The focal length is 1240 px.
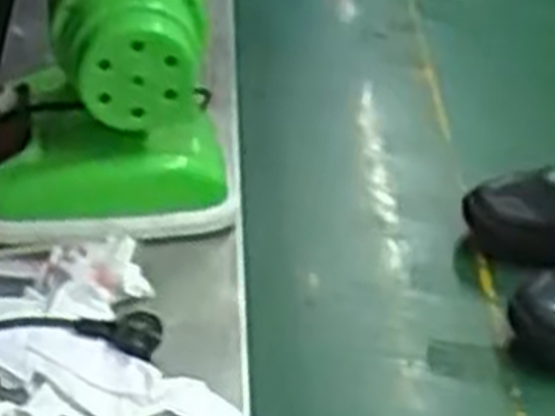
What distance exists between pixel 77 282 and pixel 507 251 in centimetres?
33.2

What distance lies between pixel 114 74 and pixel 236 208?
0.17 metres

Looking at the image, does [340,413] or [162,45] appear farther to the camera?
[340,413]

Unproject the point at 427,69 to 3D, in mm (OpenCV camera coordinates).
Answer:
(130, -121, 1126)

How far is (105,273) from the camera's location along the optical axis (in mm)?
873

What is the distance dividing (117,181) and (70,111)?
0.223 feet

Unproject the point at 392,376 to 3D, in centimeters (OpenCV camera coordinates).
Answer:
(8.3, 12.3, 91.5)

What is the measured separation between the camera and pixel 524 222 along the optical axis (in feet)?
3.12

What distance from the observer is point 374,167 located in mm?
1089

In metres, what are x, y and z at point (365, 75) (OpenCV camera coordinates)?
(0.077, -0.117, 1.137)

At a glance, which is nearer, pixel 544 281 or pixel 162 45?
pixel 162 45

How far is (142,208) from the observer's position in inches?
36.47

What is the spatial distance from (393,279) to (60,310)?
261mm

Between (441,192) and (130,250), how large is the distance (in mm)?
290

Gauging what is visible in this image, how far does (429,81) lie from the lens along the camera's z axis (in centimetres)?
113.2

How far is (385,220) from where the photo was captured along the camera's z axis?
1007 millimetres

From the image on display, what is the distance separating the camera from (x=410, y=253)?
99.6 centimetres

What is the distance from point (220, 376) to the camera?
86.7 cm

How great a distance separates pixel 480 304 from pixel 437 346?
47 mm

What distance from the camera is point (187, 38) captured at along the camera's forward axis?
0.84 m
